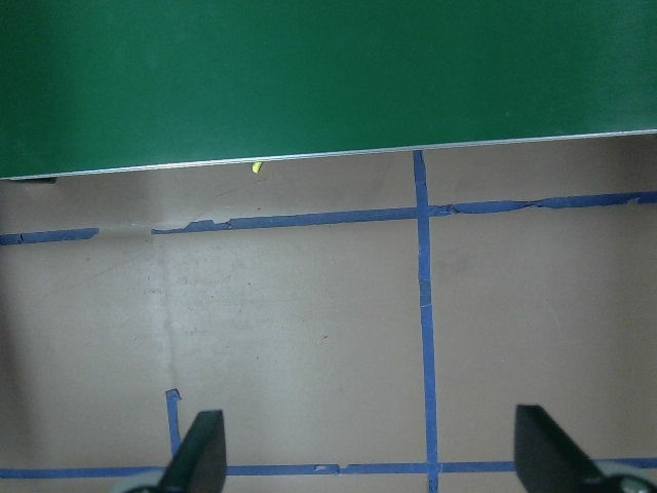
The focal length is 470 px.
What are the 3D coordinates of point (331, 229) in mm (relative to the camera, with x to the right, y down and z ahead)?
(-2, -15, 433)

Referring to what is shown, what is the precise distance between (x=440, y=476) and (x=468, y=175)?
0.283 m

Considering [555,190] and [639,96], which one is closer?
[639,96]

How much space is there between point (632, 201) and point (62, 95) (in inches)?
18.69

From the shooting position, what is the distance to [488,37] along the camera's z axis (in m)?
0.335

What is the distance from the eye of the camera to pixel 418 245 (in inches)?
16.86

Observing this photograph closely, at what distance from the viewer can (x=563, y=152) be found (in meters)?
0.409

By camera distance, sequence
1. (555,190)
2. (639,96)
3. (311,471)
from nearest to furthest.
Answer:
(639,96) < (555,190) < (311,471)

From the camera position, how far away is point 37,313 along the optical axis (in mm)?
466

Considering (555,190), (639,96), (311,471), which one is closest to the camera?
(639,96)

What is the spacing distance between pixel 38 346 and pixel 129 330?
0.098 m

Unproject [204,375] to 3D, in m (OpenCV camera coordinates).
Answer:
(-0.124, 0.125, 0.458)

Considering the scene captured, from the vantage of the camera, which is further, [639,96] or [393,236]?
[393,236]

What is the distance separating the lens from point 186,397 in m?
0.462

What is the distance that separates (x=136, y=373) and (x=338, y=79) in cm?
33.6

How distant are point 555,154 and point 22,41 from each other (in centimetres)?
44.1

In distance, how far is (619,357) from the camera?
16.67 inches

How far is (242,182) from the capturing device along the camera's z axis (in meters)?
0.436

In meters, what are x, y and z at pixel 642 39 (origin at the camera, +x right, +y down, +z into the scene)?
(0.214, -0.143, 0.327)

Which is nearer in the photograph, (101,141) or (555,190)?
(101,141)

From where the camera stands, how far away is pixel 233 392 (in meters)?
0.458

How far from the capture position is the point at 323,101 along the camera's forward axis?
13.68 inches

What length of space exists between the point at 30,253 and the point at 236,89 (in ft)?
0.906
